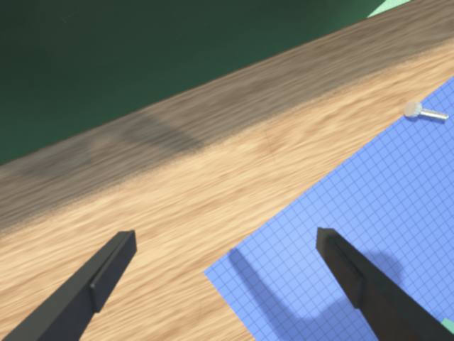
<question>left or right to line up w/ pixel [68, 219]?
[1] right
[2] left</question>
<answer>2</answer>
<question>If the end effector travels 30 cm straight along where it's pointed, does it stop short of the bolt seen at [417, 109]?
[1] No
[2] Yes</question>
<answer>1</answer>
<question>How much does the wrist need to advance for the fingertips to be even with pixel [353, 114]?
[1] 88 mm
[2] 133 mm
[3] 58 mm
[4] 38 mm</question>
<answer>2</answer>
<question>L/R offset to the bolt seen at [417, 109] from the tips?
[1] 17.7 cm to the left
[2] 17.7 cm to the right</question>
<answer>2</answer>
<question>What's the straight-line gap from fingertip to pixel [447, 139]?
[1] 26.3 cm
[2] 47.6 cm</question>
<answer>1</answer>
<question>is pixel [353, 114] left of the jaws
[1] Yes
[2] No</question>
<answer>2</answer>
